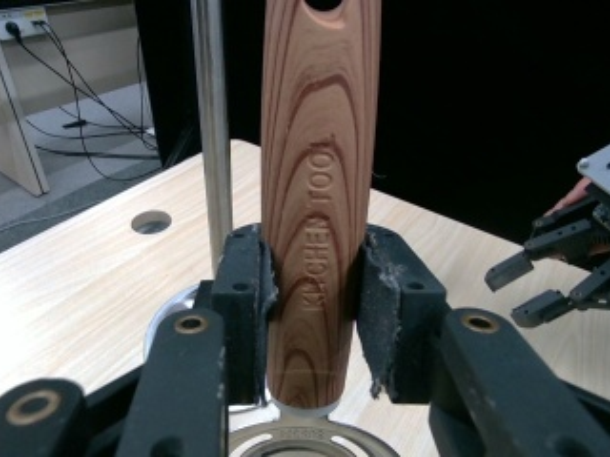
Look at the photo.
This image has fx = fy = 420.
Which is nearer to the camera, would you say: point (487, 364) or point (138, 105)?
point (487, 364)
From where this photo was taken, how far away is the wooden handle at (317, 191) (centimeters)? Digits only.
9.1
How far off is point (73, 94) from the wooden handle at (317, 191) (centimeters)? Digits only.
171.6
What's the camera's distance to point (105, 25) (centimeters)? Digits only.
148.3
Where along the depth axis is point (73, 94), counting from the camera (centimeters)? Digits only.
148.4
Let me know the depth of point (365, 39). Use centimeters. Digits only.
8.4
